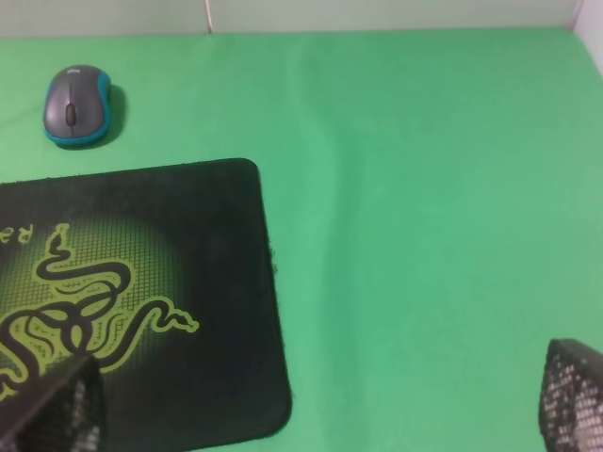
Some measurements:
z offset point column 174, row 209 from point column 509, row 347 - 79 mm
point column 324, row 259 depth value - 442 mm
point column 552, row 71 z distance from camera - 599 mm
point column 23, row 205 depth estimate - 478 mm
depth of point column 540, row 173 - 503 mm
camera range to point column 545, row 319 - 409 mm
